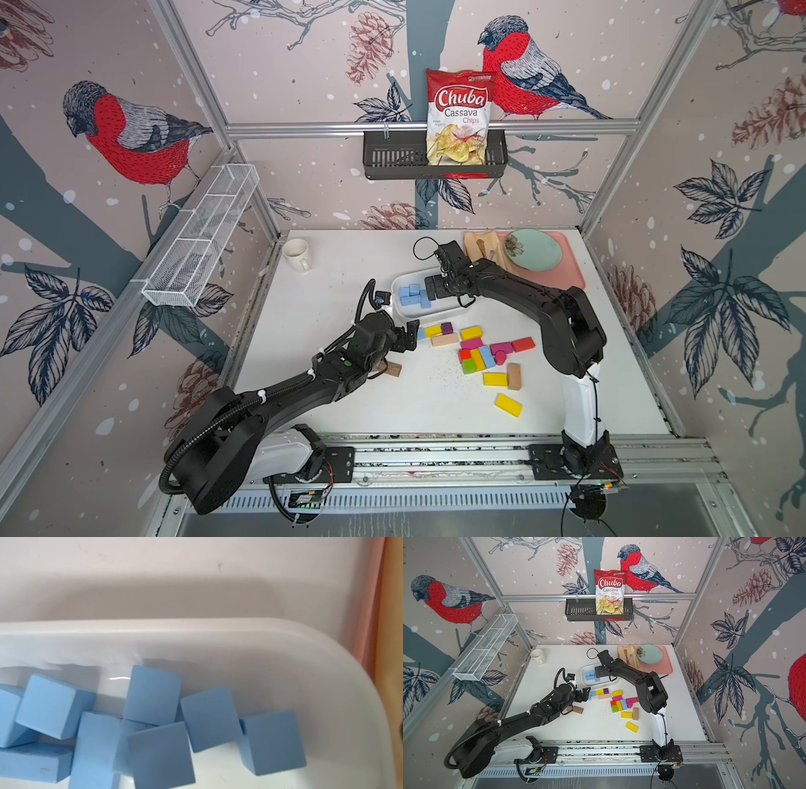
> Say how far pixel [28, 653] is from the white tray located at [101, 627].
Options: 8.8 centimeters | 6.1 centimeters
6.1 centimeters
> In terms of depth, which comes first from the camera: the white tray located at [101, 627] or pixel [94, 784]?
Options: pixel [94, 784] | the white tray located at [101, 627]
the white tray located at [101, 627]
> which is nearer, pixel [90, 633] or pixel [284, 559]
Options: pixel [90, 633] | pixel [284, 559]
pixel [90, 633]
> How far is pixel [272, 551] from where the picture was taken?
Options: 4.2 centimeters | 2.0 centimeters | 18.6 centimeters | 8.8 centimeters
18.6 centimeters
